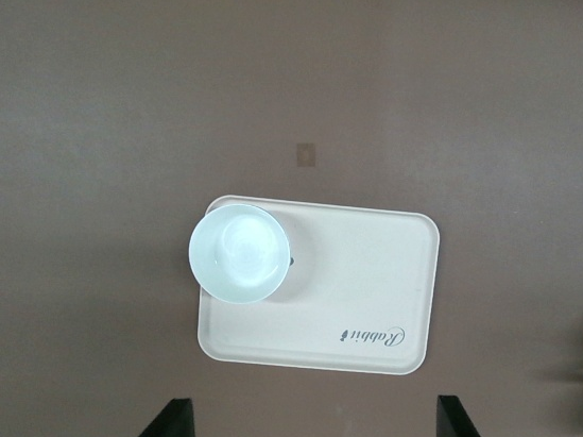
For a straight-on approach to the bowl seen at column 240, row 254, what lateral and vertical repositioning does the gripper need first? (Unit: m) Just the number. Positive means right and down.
(-0.121, -0.023)
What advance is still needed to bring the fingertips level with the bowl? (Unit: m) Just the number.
0.365
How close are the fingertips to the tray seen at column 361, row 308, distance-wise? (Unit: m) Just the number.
0.396
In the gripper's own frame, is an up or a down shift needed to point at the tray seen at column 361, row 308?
down
